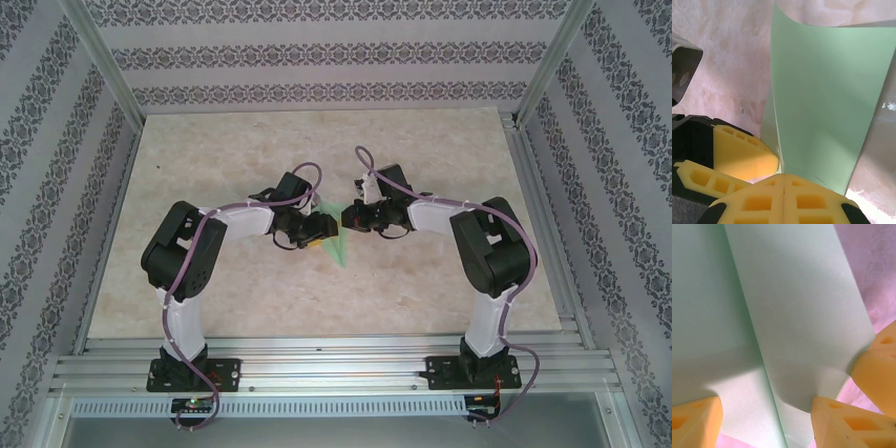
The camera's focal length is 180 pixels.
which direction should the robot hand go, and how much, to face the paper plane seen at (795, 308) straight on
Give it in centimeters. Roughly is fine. Right by 1 cm / up by 5 cm.
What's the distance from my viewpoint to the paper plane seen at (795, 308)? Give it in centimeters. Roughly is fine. 9 cm.
